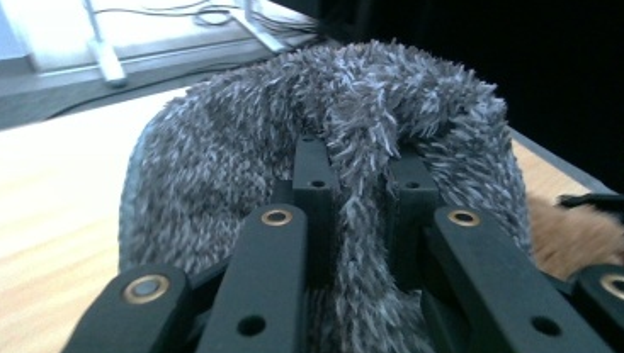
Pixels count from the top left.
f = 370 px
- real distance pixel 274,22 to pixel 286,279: 230.7cm
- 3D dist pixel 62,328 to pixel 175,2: 215.8cm
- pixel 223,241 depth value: 11.1cm
